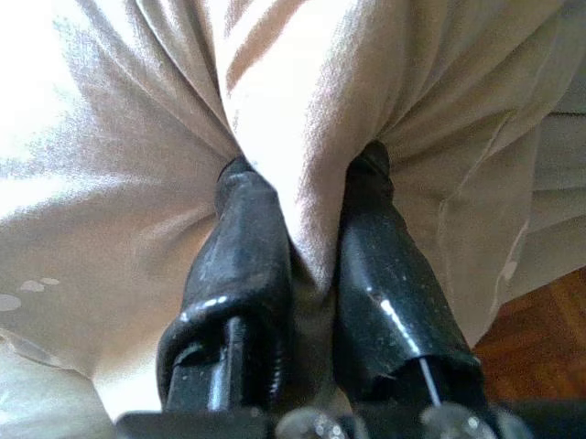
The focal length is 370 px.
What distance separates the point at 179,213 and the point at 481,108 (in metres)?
0.085

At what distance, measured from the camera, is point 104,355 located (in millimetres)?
136

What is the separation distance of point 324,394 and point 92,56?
0.086 m

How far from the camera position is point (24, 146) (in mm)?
93

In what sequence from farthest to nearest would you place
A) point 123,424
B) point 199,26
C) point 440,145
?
point 440,145 > point 199,26 > point 123,424

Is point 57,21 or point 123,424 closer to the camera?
point 123,424

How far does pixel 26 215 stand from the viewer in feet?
0.314

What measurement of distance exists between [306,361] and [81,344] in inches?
4.28

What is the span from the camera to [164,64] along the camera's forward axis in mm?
80

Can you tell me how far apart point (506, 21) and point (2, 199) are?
12.8 cm

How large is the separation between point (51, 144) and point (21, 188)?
0.051ft

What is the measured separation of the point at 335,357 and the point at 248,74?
0.053 metres

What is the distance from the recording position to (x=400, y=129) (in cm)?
9.0

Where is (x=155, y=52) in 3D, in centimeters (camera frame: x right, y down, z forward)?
(-3.0, -3.5, 7.9)

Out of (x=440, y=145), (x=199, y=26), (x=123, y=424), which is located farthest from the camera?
(x=440, y=145)

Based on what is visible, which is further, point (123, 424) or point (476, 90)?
point (476, 90)

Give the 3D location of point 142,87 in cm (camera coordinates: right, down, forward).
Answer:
(-3.4, -2.9, 8.4)

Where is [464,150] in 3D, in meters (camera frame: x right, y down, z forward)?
(0.049, -0.018, 0.105)

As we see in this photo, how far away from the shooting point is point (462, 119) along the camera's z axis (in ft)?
0.311

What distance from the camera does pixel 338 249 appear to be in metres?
0.061

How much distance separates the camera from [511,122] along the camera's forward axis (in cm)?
10.2

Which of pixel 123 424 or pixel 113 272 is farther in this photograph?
pixel 113 272

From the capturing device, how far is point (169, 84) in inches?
3.23
